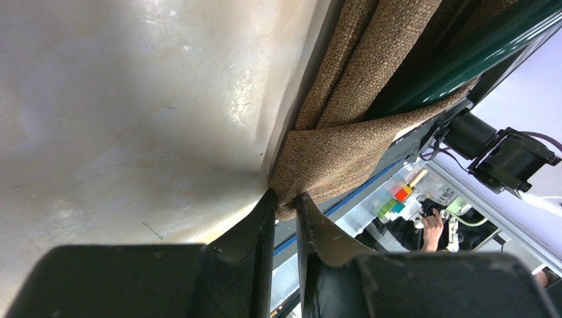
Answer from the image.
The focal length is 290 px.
camera-to-point at (522, 156) distance = 393 mm.
camera depth of the point at (197, 48) = 63 mm.
range delta the point at (373, 201) minus the point at (450, 36) = 408 mm.
Distance (the point at (211, 154), the point at (443, 161)) = 877 mm.
depth to the point at (197, 121) = 79 mm.
